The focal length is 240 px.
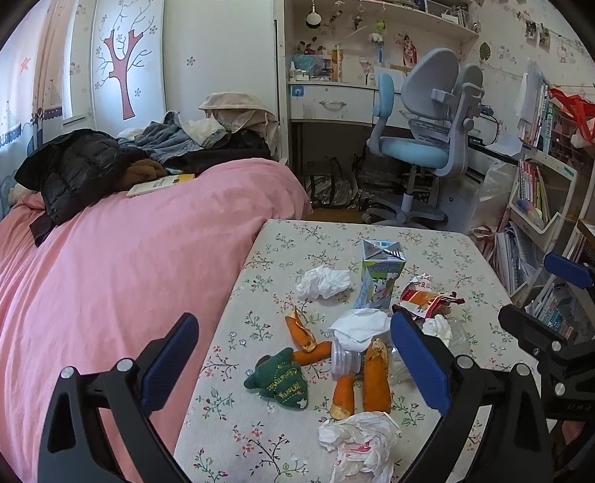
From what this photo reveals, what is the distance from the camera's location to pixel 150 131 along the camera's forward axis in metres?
0.796

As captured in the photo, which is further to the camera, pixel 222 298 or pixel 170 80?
pixel 170 80

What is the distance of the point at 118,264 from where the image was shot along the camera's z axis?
30.0 centimetres

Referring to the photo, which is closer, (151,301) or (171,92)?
(151,301)

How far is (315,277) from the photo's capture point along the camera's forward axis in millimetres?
311

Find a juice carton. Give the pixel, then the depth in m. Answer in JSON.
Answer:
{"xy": [381, 275], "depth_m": 0.212}

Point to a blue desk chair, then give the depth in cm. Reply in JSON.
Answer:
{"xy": [426, 144], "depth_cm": 74.0}

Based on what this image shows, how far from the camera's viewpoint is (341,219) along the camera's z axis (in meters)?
1.381

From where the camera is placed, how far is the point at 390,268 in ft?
0.692

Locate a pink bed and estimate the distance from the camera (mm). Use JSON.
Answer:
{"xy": [102, 260], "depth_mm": 310}

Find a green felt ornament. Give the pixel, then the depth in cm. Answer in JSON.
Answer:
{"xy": [281, 383], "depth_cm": 20.2}

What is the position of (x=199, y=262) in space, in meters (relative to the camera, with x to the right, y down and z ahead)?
(-0.151, 0.032, 0.341)

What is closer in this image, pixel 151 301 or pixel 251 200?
pixel 151 301

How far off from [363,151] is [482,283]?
53.51 inches

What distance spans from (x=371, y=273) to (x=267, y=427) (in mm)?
185

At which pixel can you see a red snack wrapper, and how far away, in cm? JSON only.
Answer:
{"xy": [424, 298], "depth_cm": 25.3}

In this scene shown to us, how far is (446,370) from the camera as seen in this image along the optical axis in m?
0.060

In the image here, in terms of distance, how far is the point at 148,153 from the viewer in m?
0.749

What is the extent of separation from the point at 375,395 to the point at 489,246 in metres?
0.986

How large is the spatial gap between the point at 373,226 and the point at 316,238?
13.1 centimetres

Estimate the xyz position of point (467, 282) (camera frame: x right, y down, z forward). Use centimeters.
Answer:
(30.6, 7.2, 34.3)

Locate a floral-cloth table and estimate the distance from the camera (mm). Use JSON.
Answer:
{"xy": [279, 445], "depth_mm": 162}

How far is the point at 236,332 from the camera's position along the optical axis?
279 millimetres
